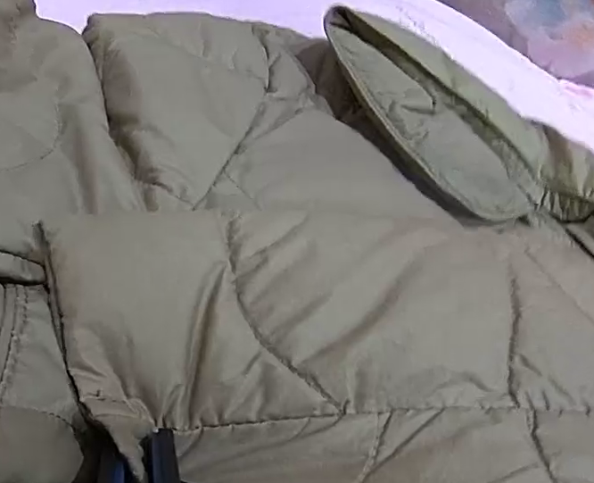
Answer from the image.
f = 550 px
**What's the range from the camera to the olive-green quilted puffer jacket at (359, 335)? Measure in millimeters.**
That's 150 mm.

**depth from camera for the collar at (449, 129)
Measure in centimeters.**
Maybe 26.6 cm.

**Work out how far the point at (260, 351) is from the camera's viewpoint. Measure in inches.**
5.4 in.

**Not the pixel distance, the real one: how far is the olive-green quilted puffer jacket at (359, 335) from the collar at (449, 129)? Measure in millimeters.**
Roughly 153 mm in a straight line.

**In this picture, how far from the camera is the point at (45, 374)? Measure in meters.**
I'd estimate 0.114 m.

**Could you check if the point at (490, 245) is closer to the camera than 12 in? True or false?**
true

